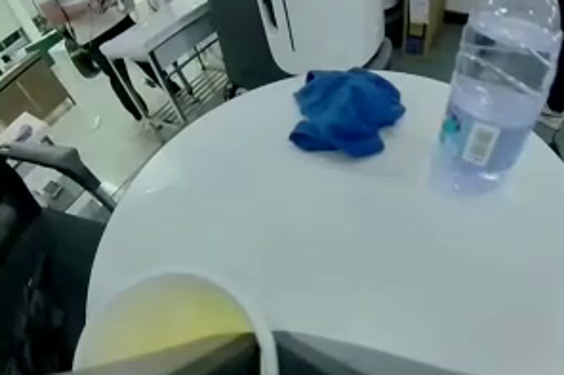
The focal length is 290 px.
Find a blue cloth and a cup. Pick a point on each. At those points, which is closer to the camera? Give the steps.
Blue cloth: at (343, 111), depth ≈ 26.2 cm
Cup: at (162, 334), depth ≈ 11.9 cm
Comparison: 11.9 < 26.2
Answer: cup
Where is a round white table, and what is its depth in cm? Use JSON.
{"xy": [406, 261], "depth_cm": 19.8}
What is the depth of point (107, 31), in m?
1.480
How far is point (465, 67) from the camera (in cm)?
15.5
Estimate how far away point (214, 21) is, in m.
1.150
